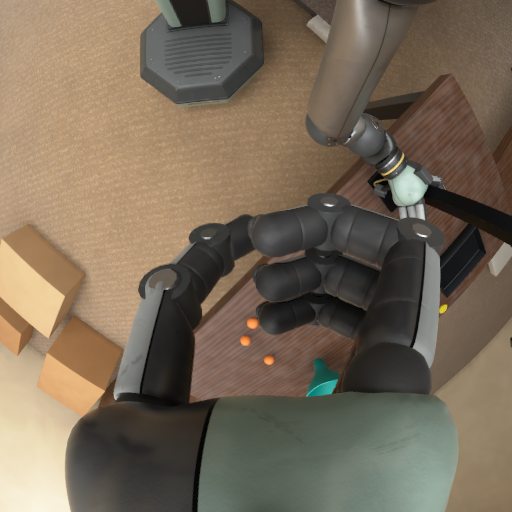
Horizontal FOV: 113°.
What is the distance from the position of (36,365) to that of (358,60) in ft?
9.004

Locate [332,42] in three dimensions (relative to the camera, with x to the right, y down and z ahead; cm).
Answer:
(7.6, -21.3, 18.8)

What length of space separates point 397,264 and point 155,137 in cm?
133.7

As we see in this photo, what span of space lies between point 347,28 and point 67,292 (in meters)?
1.592

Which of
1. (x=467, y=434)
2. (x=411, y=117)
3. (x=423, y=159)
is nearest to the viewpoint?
(x=411, y=117)

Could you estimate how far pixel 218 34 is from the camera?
74.9 cm

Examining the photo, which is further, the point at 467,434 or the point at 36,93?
the point at 467,434

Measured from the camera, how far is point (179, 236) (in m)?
1.360

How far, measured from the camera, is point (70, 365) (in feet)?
4.032

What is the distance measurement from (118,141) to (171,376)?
1401mm

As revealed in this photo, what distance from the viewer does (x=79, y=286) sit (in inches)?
55.79

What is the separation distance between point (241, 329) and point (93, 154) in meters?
1.208

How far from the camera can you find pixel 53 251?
127.5cm

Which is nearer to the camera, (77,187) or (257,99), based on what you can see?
(257,99)

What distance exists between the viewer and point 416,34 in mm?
920

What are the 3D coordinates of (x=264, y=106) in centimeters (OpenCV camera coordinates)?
(4.1, -72.7, 111.5)

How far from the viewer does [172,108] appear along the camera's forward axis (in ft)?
3.542

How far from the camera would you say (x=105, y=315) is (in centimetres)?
154.4

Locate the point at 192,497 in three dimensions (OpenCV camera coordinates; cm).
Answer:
(-0.7, 2.8, 2.0)

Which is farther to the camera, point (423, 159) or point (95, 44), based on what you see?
point (95, 44)

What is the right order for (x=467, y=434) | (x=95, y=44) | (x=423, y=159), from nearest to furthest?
(x=423, y=159) < (x=95, y=44) < (x=467, y=434)

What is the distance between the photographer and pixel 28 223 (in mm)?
1222

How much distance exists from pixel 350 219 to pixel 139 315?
77 millimetres
